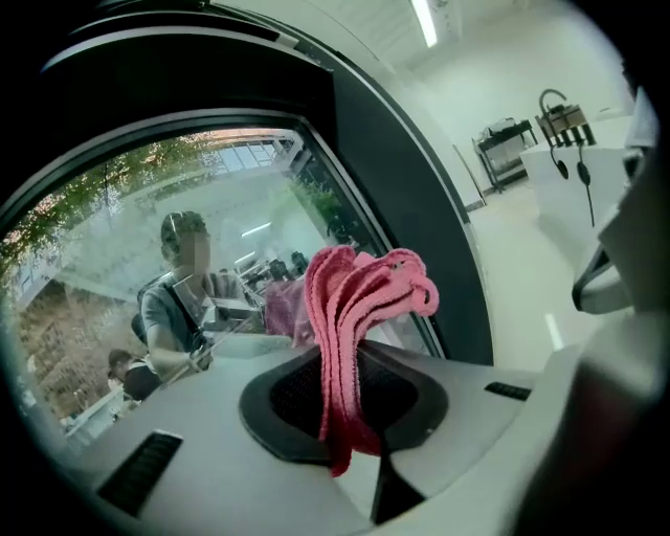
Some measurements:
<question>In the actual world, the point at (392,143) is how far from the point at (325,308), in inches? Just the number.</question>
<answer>7.5</answer>
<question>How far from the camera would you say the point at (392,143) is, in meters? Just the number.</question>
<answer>0.151</answer>
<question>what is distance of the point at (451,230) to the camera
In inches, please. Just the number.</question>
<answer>6.3</answer>
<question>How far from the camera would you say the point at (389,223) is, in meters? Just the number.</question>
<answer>0.206</answer>
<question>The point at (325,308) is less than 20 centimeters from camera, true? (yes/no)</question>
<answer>yes</answer>
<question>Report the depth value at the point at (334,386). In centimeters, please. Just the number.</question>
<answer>8.0</answer>
